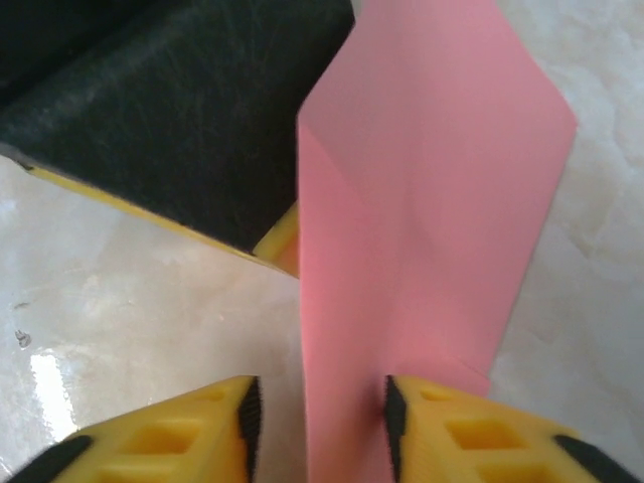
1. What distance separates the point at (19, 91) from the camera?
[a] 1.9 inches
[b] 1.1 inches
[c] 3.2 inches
a
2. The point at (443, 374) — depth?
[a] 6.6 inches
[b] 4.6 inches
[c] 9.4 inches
b
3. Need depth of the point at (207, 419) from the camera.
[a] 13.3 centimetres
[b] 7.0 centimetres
b
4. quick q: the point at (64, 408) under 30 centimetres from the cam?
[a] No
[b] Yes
b
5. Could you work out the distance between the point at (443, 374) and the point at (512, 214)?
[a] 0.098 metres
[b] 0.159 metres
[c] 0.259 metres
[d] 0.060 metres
d
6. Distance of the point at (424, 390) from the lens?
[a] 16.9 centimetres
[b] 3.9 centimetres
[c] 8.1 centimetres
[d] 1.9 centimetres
c
